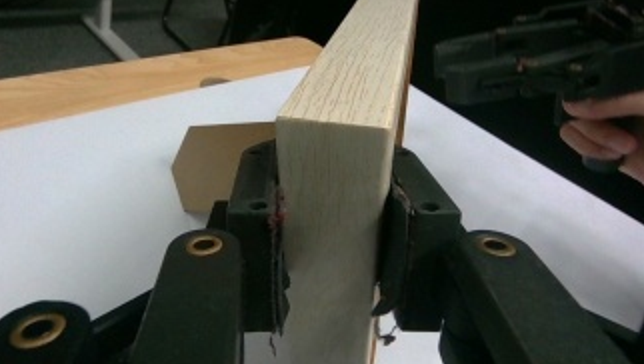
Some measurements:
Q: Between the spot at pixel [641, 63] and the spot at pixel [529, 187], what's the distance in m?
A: 0.277 m
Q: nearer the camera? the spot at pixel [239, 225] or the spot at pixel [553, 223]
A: the spot at pixel [239, 225]
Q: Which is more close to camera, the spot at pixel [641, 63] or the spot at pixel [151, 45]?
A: the spot at pixel [641, 63]
